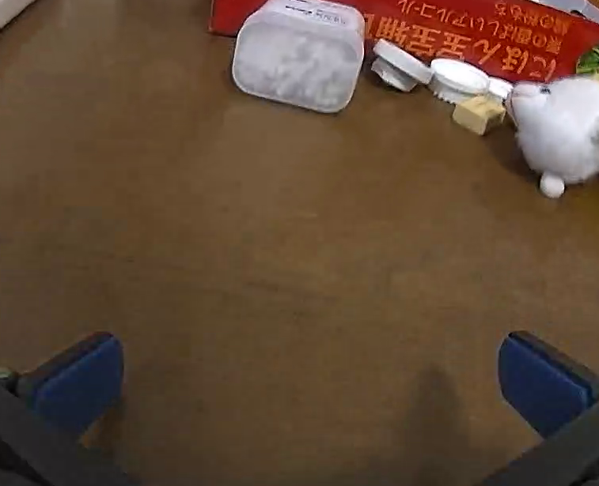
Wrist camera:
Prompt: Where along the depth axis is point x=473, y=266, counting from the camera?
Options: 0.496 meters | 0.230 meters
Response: 0.230 meters

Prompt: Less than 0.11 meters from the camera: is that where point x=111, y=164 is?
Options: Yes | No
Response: No

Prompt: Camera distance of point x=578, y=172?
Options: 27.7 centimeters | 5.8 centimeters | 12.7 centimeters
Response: 27.7 centimeters

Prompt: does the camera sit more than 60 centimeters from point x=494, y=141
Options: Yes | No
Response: No

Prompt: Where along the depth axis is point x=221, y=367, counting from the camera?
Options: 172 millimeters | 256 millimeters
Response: 172 millimeters

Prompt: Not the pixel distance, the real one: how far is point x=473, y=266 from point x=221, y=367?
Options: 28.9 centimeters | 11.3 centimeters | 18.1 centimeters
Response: 11.3 centimeters

